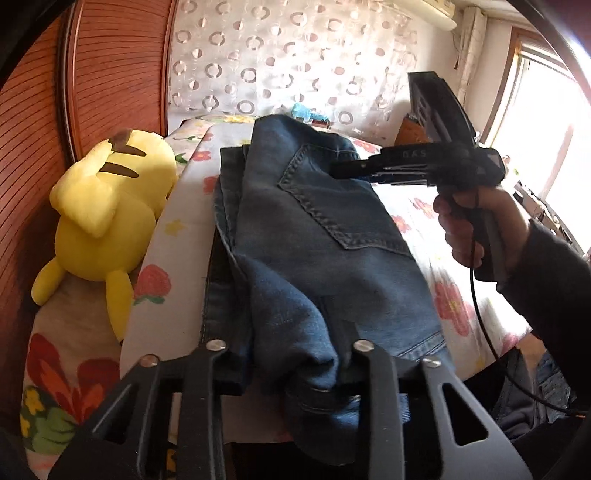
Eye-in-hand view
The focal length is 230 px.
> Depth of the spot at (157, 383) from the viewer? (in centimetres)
Roughly 5.8cm
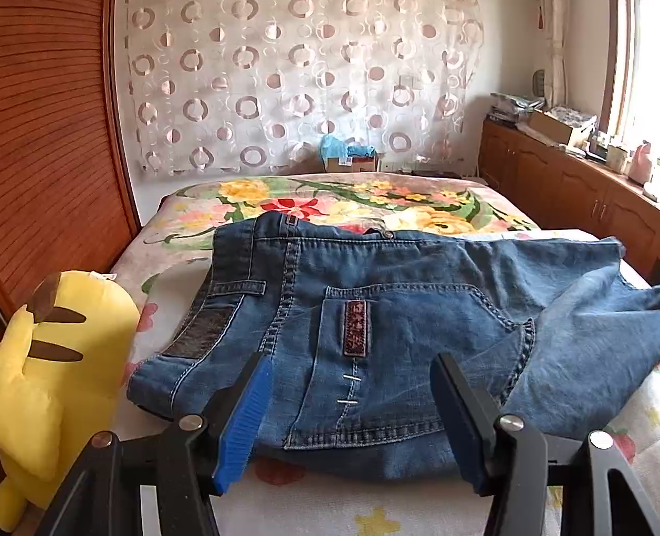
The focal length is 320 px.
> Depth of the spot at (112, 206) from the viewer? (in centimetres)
Roughly 88.7cm
